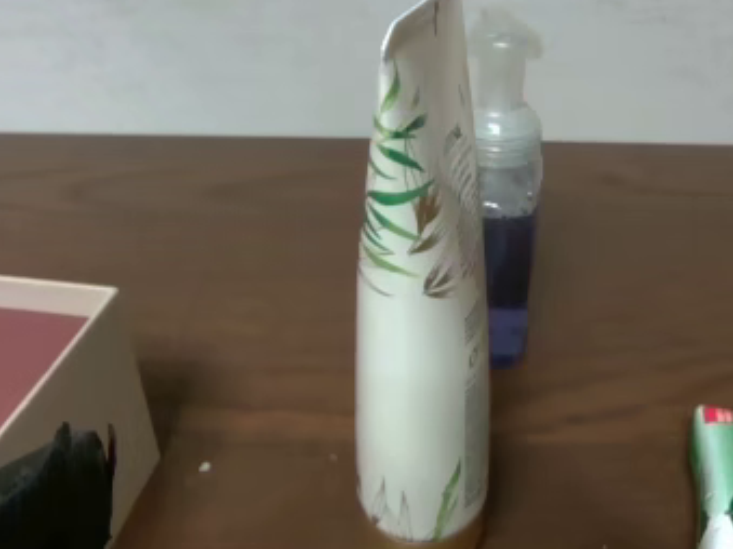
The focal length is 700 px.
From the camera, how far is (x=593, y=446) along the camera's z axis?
0.32m

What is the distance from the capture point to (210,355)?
381 millimetres

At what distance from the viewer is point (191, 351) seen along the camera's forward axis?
1.263 ft

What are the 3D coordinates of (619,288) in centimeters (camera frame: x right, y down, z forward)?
(15.7, 0.9, 41.8)

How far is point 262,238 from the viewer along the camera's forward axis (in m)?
0.48

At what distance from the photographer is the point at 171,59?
0.58 m

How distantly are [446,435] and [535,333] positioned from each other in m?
0.17

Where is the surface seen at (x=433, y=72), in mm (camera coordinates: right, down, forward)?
(17, -50, 169)

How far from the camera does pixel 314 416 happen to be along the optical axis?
0.34 metres

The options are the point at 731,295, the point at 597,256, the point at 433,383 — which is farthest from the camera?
the point at 597,256

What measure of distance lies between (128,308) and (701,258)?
14.07 inches

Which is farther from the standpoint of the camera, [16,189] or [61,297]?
[16,189]

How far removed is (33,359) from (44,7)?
378 millimetres

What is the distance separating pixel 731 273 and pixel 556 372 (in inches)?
6.34

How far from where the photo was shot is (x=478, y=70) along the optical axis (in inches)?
13.07

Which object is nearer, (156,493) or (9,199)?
(156,493)

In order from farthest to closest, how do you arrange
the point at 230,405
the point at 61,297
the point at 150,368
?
the point at 150,368, the point at 230,405, the point at 61,297

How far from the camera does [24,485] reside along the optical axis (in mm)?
85

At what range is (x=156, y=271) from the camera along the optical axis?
1.470ft

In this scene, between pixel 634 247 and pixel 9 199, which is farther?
pixel 9 199

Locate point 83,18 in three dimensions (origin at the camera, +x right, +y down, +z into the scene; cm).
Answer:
(-21.9, -20.1, 56.7)

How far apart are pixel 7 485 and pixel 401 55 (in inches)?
4.64

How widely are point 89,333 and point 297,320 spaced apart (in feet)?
0.49
